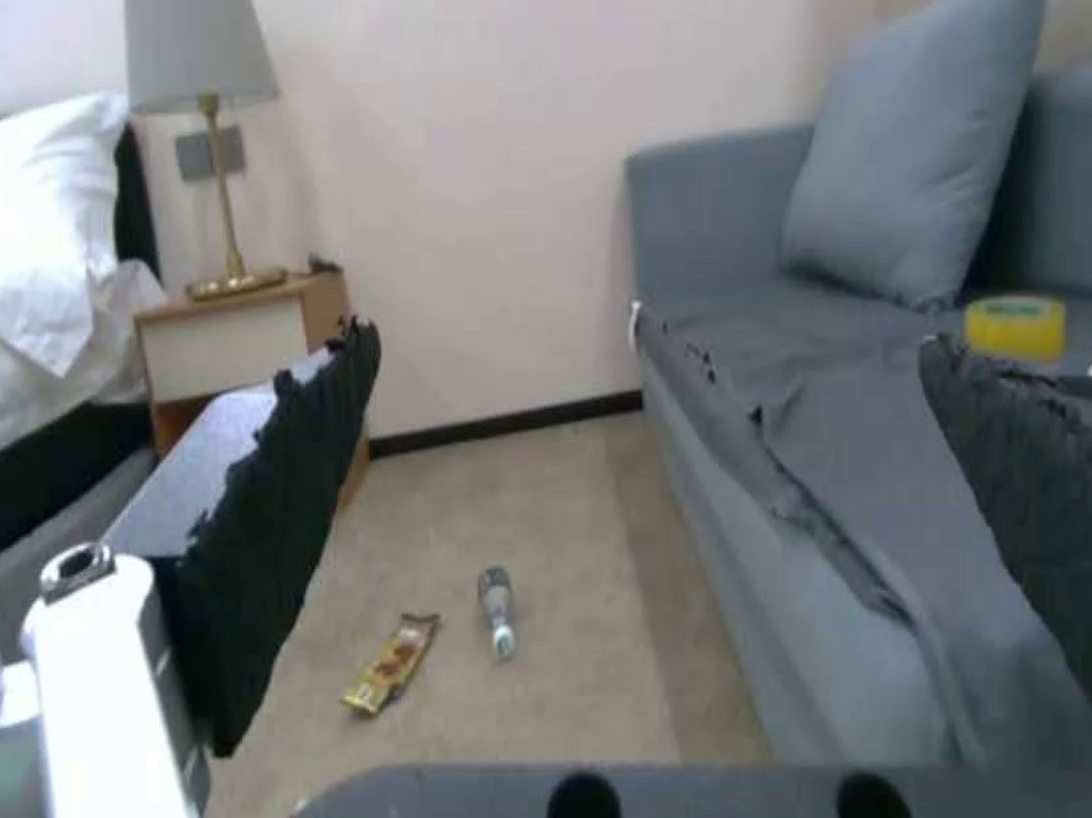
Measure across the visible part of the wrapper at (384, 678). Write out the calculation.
Actual size ≈ 20.1 cm
Edges: (359, 713), (431, 614)
Size in the image = √((431 − 359)² + (713 − 614)²) = 122 px
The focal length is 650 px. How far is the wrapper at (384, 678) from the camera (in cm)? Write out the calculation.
Distance from the camera = focal length × actual size ÷ size in the image = 650 × 20.1 ÷ 122 = 107.1 cm
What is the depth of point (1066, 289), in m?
1.082
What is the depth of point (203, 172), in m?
1.778
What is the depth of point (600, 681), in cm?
97.0
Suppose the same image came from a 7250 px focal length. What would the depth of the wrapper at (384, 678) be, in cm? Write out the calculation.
Distance from the camera = focal length × actual size ÷ size in the image = 7250 × 20.1 ÷ 122 = 1194.5 cm
